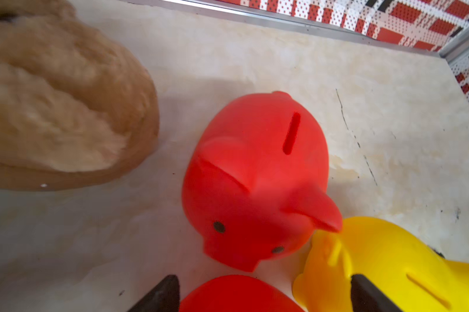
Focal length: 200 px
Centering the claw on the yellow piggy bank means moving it 11.1 centimetres to the right and 2.8 centimetres down.
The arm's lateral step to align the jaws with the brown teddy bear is 7.2 centimetres to the left.
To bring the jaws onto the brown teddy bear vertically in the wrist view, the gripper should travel 7.3 centimetres up.
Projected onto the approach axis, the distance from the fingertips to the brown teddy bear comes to 1.2 centimetres.
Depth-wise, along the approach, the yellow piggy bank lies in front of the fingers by 1.5 centimetres.
